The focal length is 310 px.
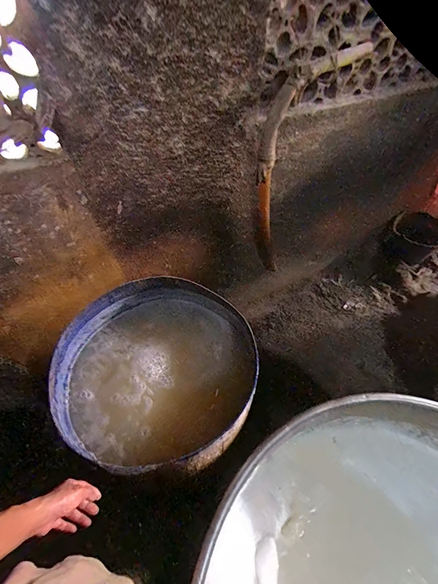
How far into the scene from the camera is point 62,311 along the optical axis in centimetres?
113.7

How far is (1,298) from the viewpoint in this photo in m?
0.975

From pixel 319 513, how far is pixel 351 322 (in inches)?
48.21

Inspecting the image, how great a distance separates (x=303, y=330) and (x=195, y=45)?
133.1 centimetres

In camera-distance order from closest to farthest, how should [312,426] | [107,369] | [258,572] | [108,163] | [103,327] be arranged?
[258,572]
[312,426]
[108,163]
[107,369]
[103,327]

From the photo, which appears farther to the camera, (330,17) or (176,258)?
(176,258)

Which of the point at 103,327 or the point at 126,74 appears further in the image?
the point at 103,327

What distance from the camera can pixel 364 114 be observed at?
126.1cm

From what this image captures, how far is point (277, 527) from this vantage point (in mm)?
613

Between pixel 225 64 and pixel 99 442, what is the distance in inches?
43.36

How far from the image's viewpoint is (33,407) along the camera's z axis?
2.450ft

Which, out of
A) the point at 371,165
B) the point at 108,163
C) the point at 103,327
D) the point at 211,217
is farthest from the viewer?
the point at 371,165

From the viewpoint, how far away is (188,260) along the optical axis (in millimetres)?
1382

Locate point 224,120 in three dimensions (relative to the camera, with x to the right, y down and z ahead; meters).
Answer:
(0.017, -0.535, 0.967)

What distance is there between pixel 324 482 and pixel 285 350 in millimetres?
1001

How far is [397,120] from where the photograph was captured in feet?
4.737

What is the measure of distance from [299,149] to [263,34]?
0.404 m

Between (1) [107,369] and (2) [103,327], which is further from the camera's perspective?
(2) [103,327]

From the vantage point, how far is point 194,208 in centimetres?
115.6

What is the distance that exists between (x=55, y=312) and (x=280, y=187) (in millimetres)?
1017

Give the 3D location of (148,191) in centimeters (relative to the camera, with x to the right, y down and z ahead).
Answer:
(-22.3, -32.1, 98.4)

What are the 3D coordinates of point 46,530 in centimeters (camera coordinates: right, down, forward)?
(-28.8, 39.6, 51.5)

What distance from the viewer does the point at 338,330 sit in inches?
66.06
